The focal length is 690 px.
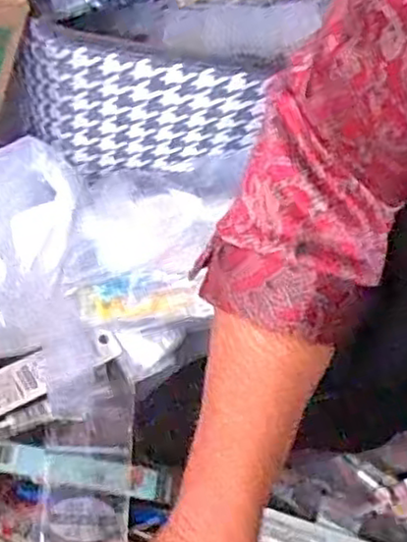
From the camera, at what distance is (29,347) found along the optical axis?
1.698 feet

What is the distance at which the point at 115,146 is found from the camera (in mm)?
516

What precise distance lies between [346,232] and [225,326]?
2.39 inches

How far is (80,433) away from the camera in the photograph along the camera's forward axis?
0.495 metres

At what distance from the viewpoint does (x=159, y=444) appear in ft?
1.643

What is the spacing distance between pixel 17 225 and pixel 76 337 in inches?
3.82

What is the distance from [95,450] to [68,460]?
0.021 meters

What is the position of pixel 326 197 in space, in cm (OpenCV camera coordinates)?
(4.7, -2.8, 27.7)

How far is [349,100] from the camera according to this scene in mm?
234

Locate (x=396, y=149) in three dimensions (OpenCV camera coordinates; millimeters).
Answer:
(60, -37, 228)

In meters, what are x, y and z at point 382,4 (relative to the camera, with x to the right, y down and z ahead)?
(0.051, -0.076, 0.212)

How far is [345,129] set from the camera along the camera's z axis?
0.792 feet

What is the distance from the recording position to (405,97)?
210mm

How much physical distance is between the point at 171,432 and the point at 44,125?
0.822 ft

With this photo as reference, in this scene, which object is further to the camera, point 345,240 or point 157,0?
point 157,0

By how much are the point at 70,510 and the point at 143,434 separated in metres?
0.076

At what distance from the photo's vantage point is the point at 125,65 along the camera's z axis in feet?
1.471

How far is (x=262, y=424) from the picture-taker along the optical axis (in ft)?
0.918

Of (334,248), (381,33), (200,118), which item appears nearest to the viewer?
(381,33)

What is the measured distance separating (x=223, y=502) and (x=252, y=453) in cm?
2.3

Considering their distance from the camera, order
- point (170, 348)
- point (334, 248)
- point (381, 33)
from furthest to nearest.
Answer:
1. point (170, 348)
2. point (334, 248)
3. point (381, 33)

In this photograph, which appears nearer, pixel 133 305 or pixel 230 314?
pixel 230 314

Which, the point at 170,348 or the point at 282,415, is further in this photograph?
the point at 170,348
